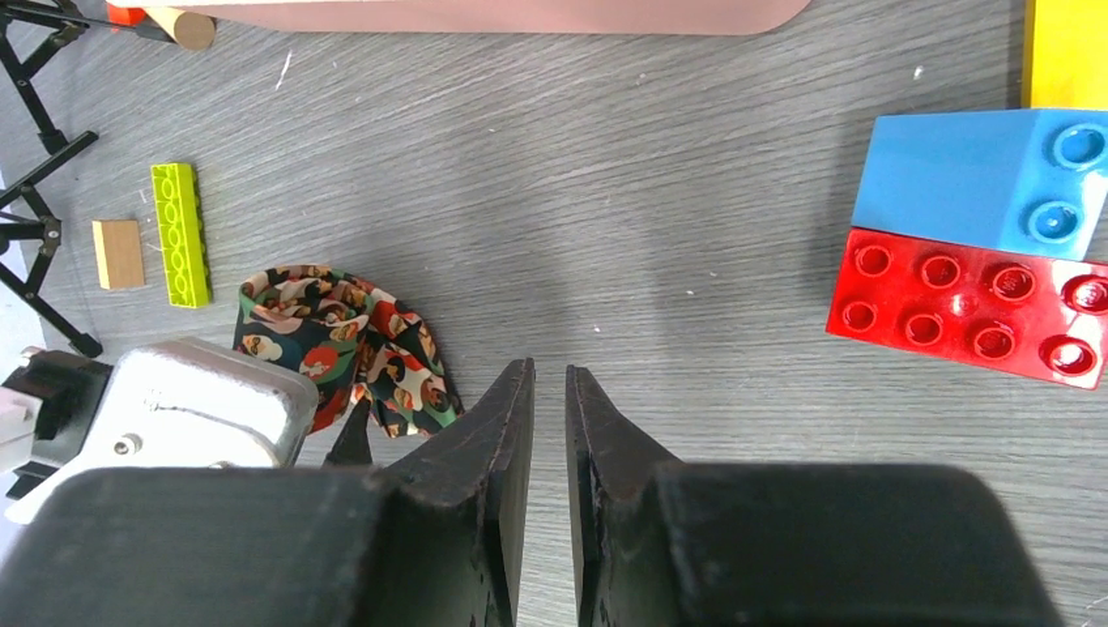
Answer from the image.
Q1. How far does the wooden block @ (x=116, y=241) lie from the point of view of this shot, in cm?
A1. 41.4 centimetres

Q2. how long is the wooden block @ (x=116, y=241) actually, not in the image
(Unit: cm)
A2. 4.9 centimetres

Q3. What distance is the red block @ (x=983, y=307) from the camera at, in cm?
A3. 14.7 centimetres

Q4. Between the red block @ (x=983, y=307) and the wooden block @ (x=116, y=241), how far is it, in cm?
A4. 51.6 centimetres

